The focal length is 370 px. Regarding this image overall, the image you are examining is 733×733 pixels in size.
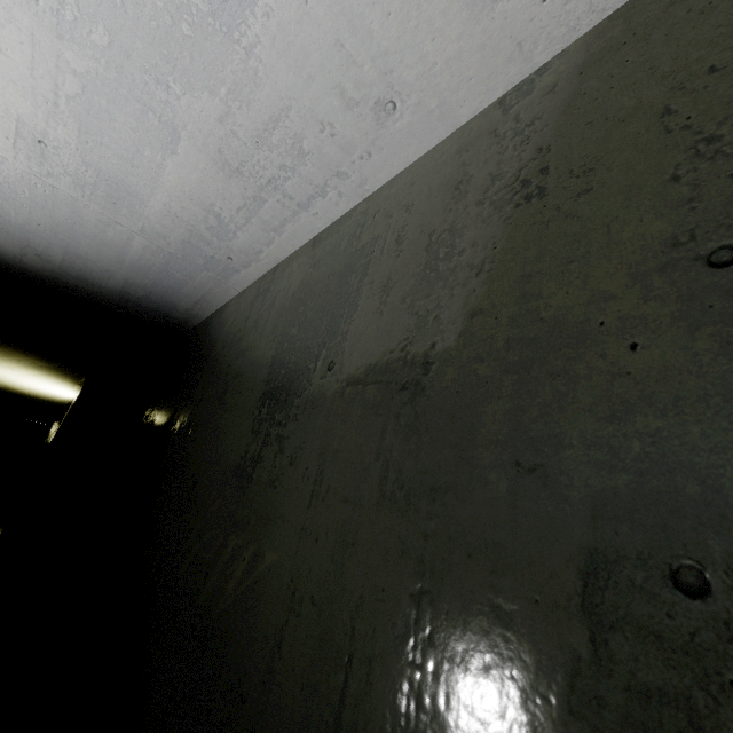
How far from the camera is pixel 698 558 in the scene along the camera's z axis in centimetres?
47

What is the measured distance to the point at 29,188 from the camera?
7.35 feet

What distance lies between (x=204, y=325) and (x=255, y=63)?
7.60 feet

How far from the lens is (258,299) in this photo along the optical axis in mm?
2381

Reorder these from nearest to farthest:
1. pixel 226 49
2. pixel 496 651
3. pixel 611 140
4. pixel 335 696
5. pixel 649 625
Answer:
pixel 649 625 → pixel 496 651 → pixel 335 696 → pixel 611 140 → pixel 226 49

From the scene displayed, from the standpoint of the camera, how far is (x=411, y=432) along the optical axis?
0.92 meters

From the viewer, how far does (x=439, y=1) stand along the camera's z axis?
42.8 inches

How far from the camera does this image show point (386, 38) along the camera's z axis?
47.0 inches

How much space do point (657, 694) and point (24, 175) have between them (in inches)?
129

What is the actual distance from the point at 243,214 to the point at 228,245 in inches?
13.9

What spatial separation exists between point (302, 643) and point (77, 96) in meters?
2.28

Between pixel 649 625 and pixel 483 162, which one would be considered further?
pixel 483 162

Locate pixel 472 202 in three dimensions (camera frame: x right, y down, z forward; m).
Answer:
(0.33, -0.51, 1.13)

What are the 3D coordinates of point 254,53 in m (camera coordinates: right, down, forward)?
(-0.40, -1.12, 1.31)

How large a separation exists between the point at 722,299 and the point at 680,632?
0.47m

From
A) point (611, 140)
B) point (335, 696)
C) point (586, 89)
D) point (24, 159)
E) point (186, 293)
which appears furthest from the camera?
point (186, 293)

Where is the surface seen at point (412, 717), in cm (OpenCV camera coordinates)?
(8, 61, 64)

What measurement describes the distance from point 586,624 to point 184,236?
8.71 ft

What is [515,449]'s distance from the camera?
0.70m

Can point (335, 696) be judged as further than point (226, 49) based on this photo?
No

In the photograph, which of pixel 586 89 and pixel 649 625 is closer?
pixel 649 625

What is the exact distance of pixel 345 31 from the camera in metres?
1.20

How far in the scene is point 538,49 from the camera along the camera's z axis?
1141 millimetres
